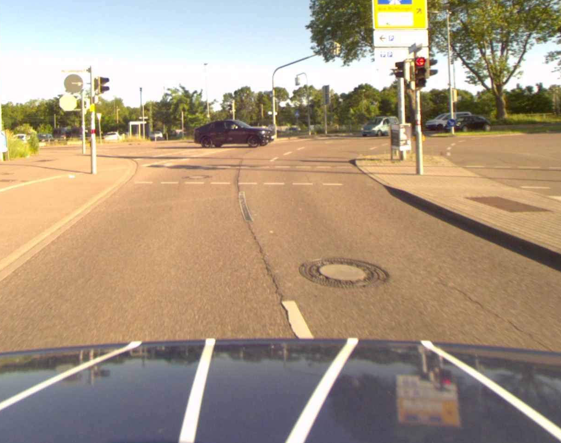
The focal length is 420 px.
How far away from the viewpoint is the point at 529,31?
49.7 metres

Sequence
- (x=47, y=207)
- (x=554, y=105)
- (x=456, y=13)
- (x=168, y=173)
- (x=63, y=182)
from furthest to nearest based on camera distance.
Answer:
(x=554, y=105), (x=456, y=13), (x=168, y=173), (x=63, y=182), (x=47, y=207)

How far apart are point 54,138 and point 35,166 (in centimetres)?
3704

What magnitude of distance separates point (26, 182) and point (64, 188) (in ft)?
5.15

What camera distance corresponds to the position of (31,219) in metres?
7.10

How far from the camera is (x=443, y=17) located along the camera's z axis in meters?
50.7

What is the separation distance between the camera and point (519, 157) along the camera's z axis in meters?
16.8

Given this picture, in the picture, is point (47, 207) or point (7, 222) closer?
point (7, 222)

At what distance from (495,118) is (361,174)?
1835 inches

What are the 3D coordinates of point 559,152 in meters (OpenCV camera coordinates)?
(10.72, -2.94, 18.45)

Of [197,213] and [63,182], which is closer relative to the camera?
[197,213]

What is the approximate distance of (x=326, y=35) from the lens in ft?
153

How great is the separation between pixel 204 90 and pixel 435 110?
2850 cm

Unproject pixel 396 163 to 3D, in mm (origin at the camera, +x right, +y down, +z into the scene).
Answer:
(3717, -2041, 14895)

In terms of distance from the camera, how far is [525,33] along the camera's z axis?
4970cm

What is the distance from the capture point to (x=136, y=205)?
854cm

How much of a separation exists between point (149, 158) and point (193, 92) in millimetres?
32294

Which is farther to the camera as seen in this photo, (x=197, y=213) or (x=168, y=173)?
(x=168, y=173)

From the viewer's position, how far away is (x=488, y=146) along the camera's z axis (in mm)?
21745

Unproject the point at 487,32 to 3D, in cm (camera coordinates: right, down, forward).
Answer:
(2055, -1930, 4354)

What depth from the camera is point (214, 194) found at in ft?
32.0

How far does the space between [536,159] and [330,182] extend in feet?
29.7

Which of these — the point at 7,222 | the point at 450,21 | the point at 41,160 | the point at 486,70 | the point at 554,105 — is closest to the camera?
the point at 7,222
